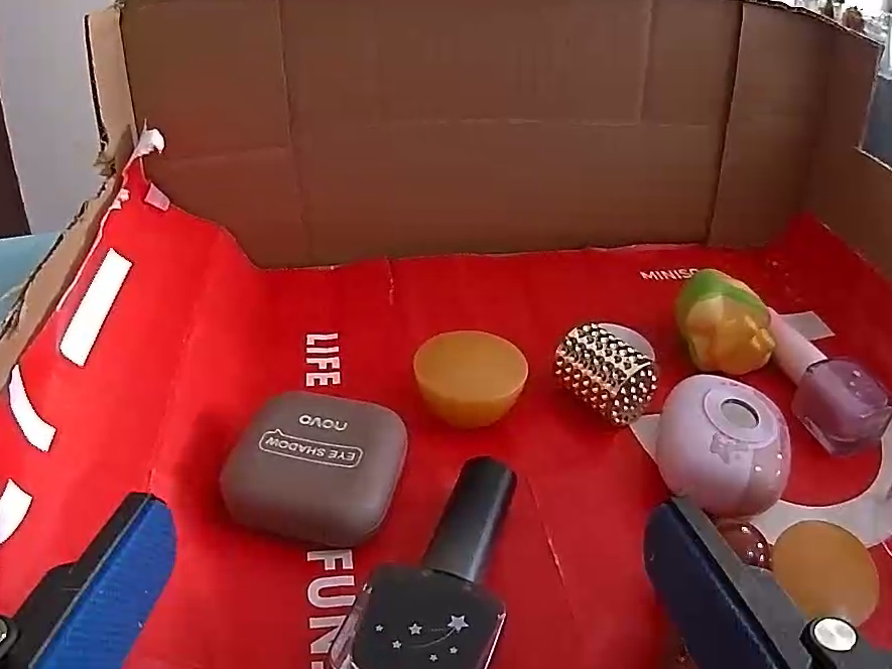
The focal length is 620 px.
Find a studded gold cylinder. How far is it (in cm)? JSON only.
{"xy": [599, 366], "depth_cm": 19.9}
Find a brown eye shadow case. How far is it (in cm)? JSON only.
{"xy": [312, 471], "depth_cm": 16.4}
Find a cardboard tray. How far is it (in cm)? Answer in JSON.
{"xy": [336, 116], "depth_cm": 25.3}
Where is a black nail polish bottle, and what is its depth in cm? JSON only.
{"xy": [413, 648], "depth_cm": 12.0}
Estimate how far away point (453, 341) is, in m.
0.21
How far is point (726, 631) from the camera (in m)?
0.07
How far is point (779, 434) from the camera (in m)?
0.17
